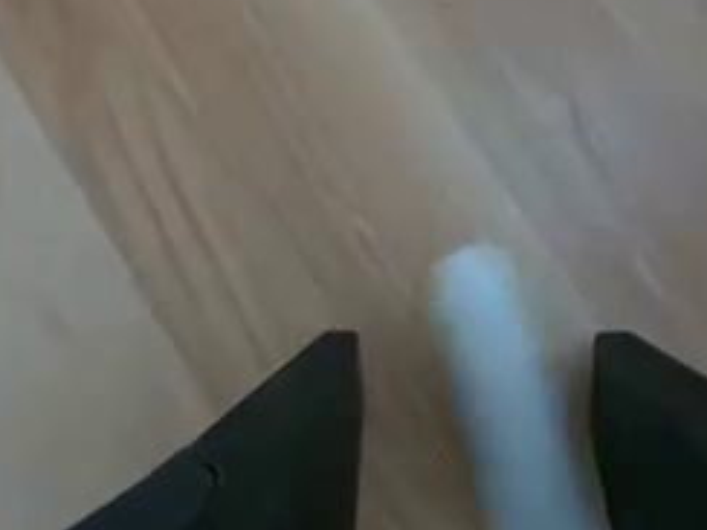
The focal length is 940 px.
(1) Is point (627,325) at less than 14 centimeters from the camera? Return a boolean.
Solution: true
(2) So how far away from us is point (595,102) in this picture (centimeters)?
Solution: 10.3 centimeters
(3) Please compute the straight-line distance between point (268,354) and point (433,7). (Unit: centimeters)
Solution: 4.3 centimeters
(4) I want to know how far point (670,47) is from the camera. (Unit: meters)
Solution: 0.103 meters
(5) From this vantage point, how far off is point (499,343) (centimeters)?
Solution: 10.2 centimeters
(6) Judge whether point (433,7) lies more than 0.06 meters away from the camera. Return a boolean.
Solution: true
